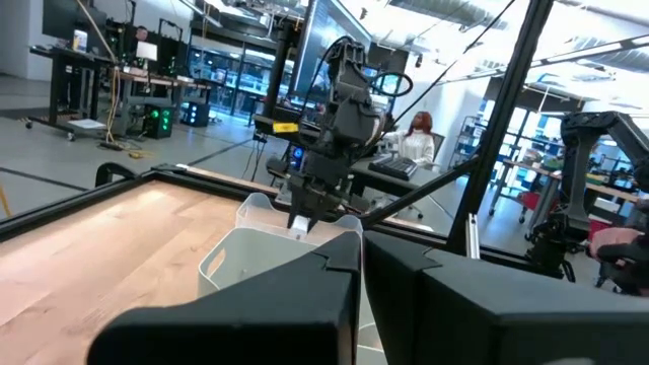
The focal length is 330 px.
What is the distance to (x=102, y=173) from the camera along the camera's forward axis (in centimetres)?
67.4

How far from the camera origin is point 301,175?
0.529 m

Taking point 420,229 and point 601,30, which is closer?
point 420,229

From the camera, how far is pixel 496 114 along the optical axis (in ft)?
2.404

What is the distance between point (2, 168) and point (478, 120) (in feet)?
14.832

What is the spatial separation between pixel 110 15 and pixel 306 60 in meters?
3.607

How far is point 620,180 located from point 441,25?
2653mm

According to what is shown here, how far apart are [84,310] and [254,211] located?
272 millimetres

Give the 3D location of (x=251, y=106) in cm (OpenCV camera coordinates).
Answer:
(-105.8, -111.9, 462.3)

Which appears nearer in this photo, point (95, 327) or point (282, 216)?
point (95, 327)

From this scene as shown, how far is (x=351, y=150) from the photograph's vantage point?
1.689ft

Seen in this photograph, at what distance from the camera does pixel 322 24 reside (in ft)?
4.344

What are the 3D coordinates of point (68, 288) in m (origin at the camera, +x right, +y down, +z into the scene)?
(-0.288, 0.114, 0.361)

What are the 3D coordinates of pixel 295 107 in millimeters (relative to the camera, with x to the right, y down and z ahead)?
(-132, -328, 1376)

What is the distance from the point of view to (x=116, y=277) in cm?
40.0

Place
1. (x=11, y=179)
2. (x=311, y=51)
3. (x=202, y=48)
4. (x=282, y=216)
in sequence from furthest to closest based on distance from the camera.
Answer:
(x=202, y=48)
(x=11, y=179)
(x=311, y=51)
(x=282, y=216)

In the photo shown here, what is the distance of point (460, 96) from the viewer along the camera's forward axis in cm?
394.3

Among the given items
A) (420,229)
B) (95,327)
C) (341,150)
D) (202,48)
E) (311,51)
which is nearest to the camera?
(95,327)

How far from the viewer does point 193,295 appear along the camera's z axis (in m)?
0.405

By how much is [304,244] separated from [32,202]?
8.064 feet

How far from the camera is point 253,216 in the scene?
553mm

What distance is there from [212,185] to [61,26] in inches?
152.99

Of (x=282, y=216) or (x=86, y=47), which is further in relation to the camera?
(x=86, y=47)
